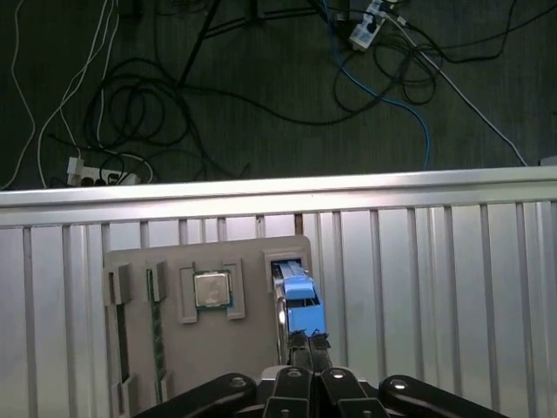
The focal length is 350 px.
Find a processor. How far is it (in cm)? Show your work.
Pixel: (211, 289)
Edges: (194, 289), (229, 289)
Apparent size = 229 - 194 = 35 px
Real size: about 3.3 cm
Depth = focal length * real size / apparent size = 350 * 3.3 / 35 = 33.0 cm
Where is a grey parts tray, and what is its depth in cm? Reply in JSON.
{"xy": [251, 261], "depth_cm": 34.5}
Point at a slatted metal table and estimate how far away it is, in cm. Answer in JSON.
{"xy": [453, 296], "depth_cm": 35.9}
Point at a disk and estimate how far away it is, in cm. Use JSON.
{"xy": [298, 294], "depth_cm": 19.4}
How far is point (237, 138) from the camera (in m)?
1.171
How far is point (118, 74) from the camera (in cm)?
116.7
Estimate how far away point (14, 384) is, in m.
0.341
